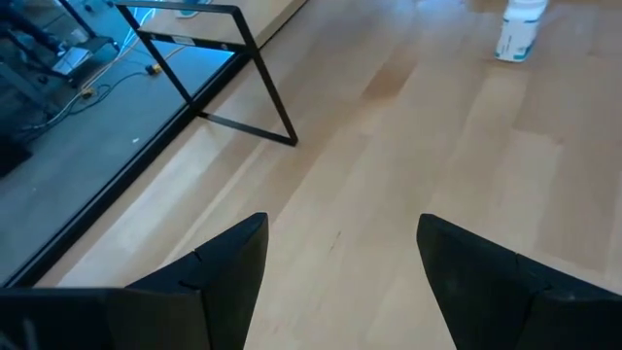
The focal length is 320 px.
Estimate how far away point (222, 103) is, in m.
0.513
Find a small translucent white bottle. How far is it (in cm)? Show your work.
Location: (519, 17)
Edges: (504, 22), (536, 34)
Size in the image = √((536 - 504)² + (34 - 22)²) = 34 px
Actual size ≈ 3.9 cm
Distance = focal length · actual size / size in the image = 320 · 3.9 / 34 = 36.7 cm
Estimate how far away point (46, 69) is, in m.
2.845
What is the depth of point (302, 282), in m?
0.304
